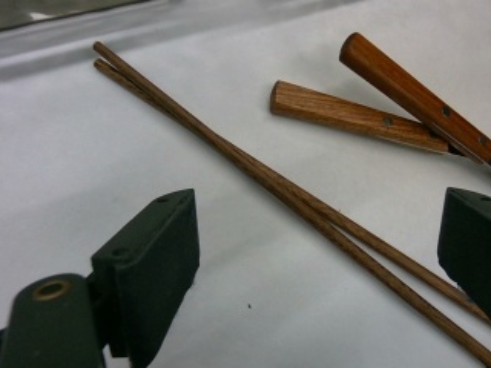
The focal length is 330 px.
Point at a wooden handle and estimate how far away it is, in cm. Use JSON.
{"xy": [364, 57], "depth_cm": 15.7}
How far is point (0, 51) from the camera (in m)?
0.146
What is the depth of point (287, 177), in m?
0.164
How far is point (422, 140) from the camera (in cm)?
17.7
